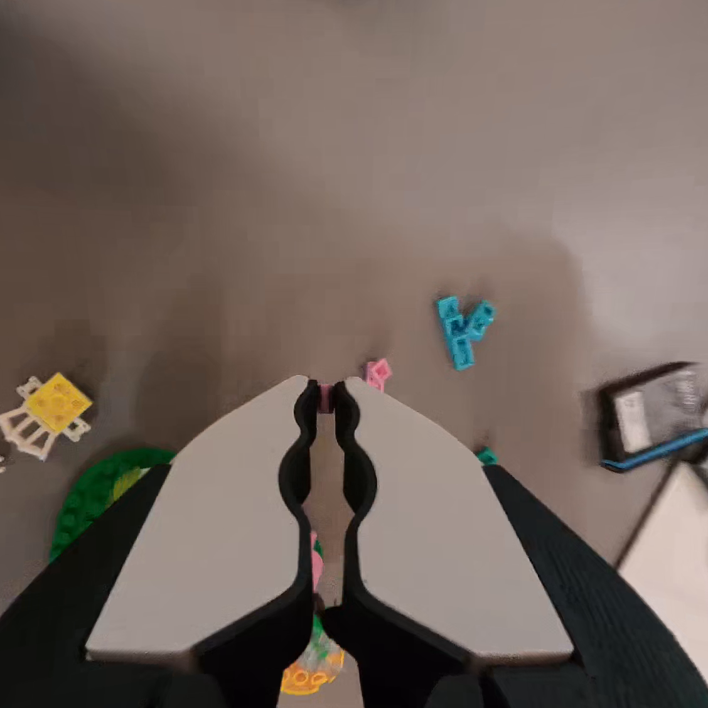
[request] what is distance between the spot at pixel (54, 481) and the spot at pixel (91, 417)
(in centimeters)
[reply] Approx. 3.0 cm.
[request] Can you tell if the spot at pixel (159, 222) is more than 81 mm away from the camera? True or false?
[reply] True.
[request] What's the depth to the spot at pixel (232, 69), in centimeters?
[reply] Approx. 20.6 cm.
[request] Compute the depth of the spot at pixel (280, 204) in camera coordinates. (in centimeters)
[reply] Approx. 21.3 cm.
